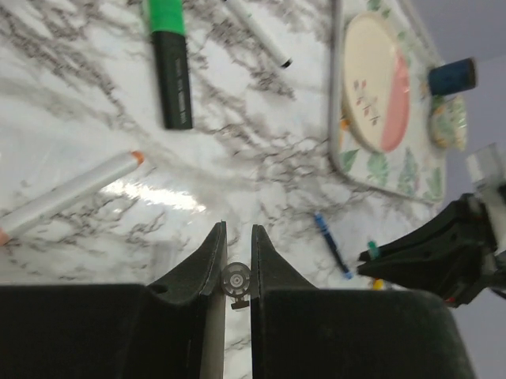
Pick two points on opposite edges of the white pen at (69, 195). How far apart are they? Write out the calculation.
Physical span ≈ 1.4 cm
Edge pixels: (63, 184), (74, 204)
Span in the image = √((74 − 63)² + (204 − 184)²) = 23 px
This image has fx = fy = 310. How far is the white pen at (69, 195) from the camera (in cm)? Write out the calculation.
Distance = focal length × physical span ÷ span in the image = 310 × 1.4 ÷ 23 = 18.9 cm
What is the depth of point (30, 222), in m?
0.18
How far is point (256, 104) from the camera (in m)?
0.32
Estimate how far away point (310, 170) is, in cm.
37.3
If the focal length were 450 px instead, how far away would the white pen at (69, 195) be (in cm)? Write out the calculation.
Distance = focal length × physical span ÷ span in the image = 450 × 1.4 ÷ 23 = 27.4 cm
